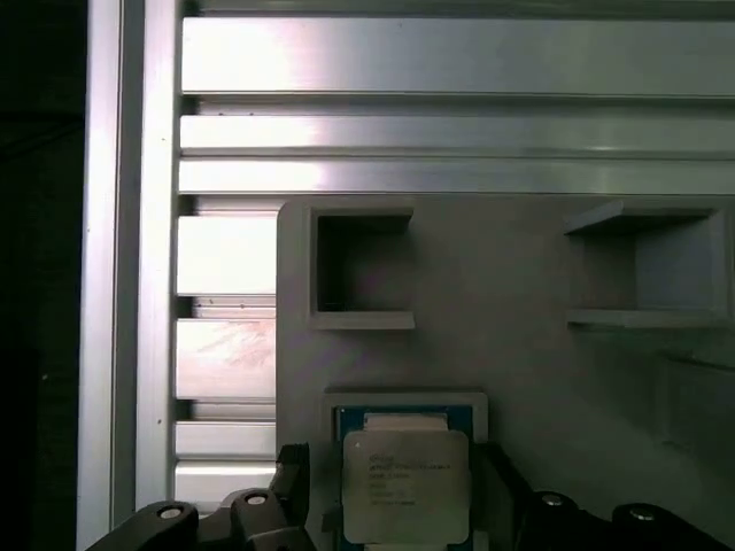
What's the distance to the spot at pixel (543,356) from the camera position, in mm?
169
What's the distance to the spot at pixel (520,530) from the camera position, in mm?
113
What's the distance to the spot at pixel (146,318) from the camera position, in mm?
177
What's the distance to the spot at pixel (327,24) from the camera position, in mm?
180
